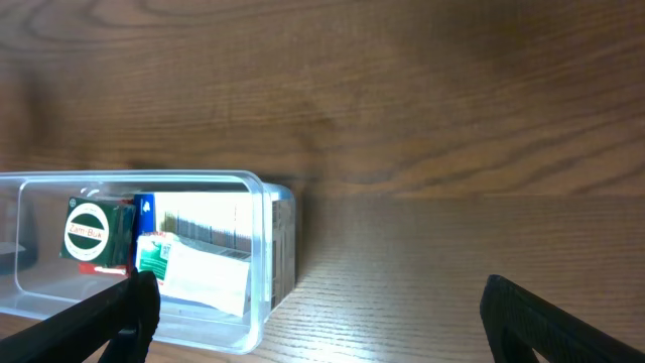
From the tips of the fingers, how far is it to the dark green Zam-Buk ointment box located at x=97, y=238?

My estimate: 31.1cm.

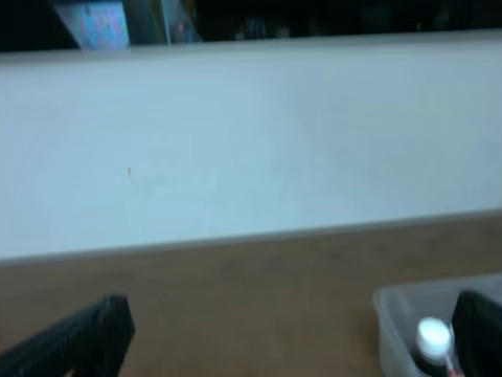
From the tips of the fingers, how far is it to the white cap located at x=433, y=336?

My estimate: 28.9cm.

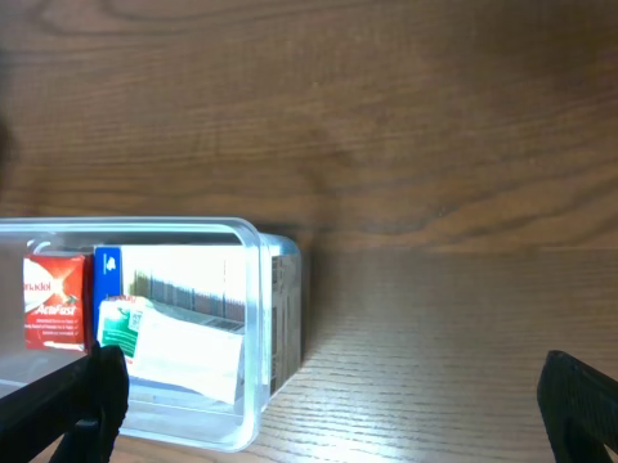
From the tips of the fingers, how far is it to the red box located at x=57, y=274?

My estimate: 31.9cm.

